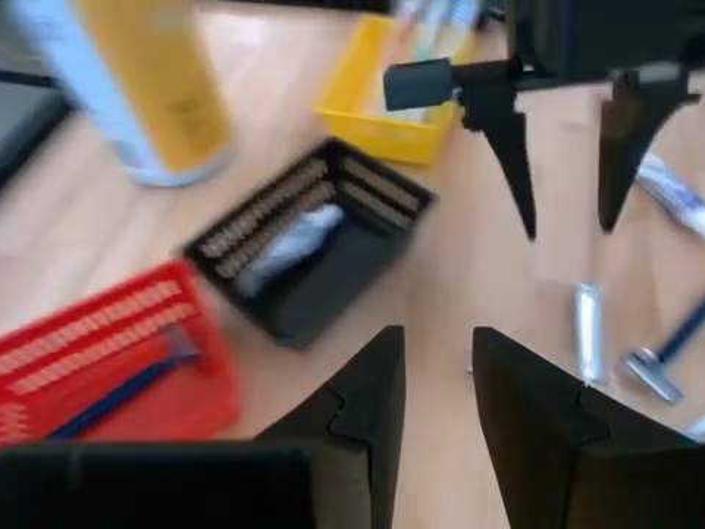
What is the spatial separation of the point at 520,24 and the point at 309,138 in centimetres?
29.2

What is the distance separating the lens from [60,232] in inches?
16.96

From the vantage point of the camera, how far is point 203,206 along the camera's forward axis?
0.434 meters

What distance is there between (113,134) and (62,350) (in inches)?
6.99

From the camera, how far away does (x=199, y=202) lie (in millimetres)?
438

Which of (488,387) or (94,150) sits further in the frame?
(94,150)

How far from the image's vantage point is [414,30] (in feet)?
1.497

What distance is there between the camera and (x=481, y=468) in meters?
0.287

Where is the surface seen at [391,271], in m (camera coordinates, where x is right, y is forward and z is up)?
(0.031, 0.376, -0.005)

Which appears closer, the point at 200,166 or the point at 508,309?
the point at 508,309

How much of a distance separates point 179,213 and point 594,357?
1.163 ft

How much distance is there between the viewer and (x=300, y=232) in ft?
1.218

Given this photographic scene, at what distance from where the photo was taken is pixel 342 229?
40.3 centimetres

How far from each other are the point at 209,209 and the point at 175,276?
0.114m

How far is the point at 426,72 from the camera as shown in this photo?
21.8cm

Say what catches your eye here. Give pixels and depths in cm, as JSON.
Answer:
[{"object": "blue razor", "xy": [124, 390], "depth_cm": 33.2}, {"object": "pale tube", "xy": [291, 246], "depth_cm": 36.4}]

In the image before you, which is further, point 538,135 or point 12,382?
point 538,135

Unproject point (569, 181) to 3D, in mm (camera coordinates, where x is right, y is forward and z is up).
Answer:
(195, 411, 75)
